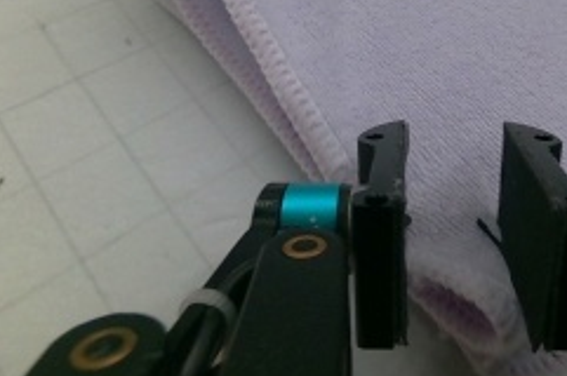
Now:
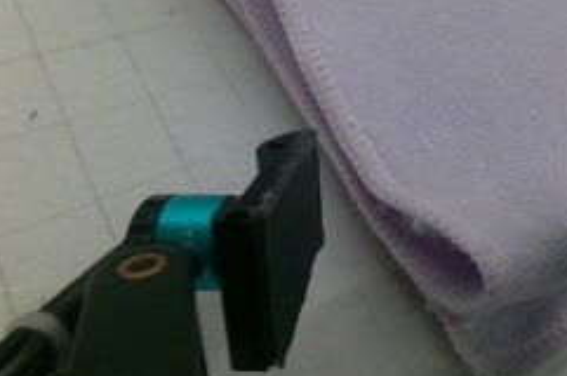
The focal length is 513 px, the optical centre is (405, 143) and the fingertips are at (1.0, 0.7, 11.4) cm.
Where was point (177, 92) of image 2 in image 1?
[147, 128]
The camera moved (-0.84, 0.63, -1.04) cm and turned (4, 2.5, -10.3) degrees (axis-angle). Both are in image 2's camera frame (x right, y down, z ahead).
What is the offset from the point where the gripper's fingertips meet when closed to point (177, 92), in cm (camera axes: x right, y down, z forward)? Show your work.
In image 1: (147, 128)
Lens distortion: small
Corrected for the turn = (147, 128) rotated by (-4, -2.5, 10.3) degrees = (123, 115)
Shift in x = 123 - 177 = -54 px
Pixels from centre = 123 - 405 = -282 px
Depth = (focal length * move right - pixels from centre * move ahead) / shift = (513 * (-0.84) - (-282) * (-1.04)) / (-54) = (-430.92 - 293.28) / (-54) = -724.2 / (-54) = 13.4 cm
Right of the camera = (x - centre x) * depth / focal length = (177 - 405) * 13.4 / 513 = -6.0 cm
Down from the camera = (y - centre y) * depth / focal length = (92 - 143) * 13.4 / 513 = -1.3 cm
From the fingertips = (right, down, depth) - fingertips = (-6.0, -1.3, 13.4) - (1.0, 0.7, 11.4) = (-7.0, -2.0, 2.0) cm
Between the fingers? no
